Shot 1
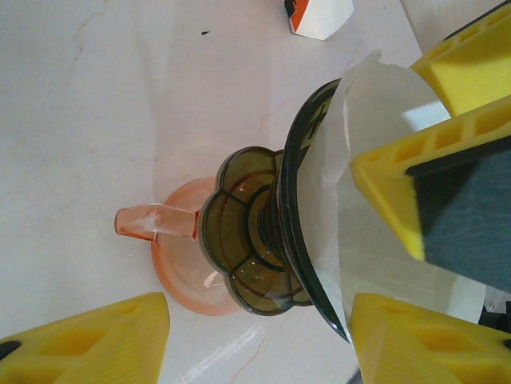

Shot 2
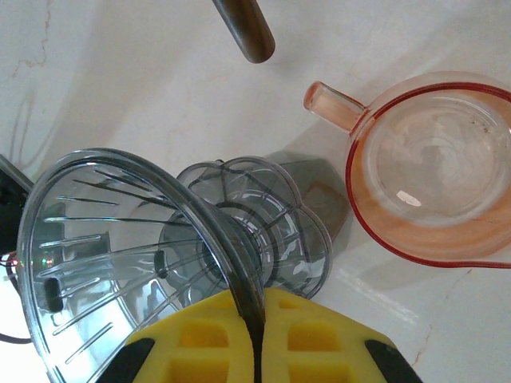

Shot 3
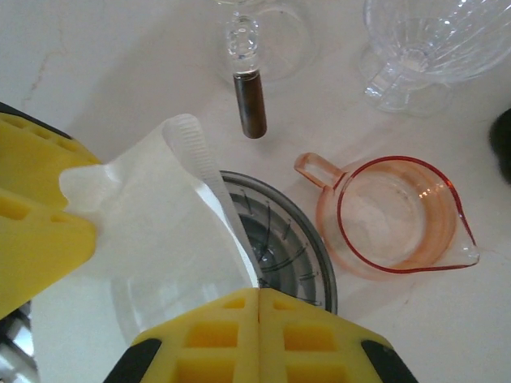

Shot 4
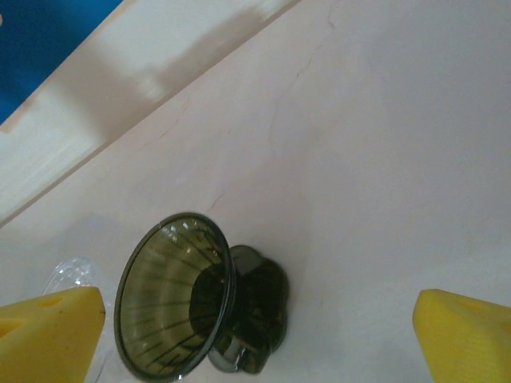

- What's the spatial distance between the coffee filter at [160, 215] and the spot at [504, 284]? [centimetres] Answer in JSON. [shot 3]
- {"estimate_cm": 28.4}
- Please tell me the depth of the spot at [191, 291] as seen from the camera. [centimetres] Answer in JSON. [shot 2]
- {"estimate_cm": 15.2}
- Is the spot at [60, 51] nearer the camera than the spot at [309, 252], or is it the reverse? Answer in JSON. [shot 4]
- {"estimate": "spot at [309, 252]"}
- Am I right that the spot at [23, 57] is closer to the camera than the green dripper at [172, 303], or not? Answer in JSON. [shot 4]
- {"estimate": false}
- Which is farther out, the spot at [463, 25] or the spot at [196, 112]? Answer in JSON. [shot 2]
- {"estimate": "spot at [196, 112]"}
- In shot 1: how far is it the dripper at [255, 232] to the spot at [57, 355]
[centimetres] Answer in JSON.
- {"estimate_cm": 11.5}
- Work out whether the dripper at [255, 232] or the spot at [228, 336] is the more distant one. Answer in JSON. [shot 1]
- {"estimate": "spot at [228, 336]"}
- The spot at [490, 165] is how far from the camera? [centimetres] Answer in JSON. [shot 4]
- {"estimate_cm": 19.6}
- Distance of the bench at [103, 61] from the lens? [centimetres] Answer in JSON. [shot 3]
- {"estimate_cm": 35.9}
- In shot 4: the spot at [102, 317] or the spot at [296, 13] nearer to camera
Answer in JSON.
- {"estimate": "spot at [102, 317]"}
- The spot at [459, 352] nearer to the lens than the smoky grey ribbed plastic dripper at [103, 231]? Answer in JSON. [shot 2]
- {"estimate": false}
